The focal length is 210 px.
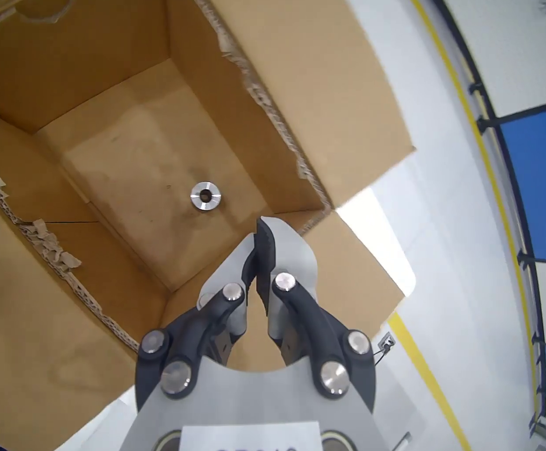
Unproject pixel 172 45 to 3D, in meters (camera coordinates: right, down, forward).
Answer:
(-0.142, -0.254, 0.277)

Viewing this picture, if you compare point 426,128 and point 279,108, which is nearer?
point 279,108

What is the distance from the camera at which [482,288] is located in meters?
1.81

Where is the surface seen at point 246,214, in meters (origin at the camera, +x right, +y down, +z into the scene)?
(-0.045, -0.016, 0.357)

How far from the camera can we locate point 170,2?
0.692ft

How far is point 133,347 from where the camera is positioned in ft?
0.64

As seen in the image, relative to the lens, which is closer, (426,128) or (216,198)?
(216,198)

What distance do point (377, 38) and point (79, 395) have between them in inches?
75.50

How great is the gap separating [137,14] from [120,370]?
378mm

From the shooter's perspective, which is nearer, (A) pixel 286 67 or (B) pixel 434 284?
(A) pixel 286 67

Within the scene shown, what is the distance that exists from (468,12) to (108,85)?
2.37 metres

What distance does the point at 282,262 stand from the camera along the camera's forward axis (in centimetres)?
9.5

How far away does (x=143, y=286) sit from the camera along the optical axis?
28.1 centimetres

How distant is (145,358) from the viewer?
64 mm

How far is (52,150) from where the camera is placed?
0.25 metres

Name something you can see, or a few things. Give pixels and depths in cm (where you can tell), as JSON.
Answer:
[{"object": "metal ring", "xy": [205, 196]}, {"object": "box", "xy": [134, 136], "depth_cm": 28.9}]

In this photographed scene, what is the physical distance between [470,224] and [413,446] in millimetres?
1806

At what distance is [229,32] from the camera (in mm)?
184
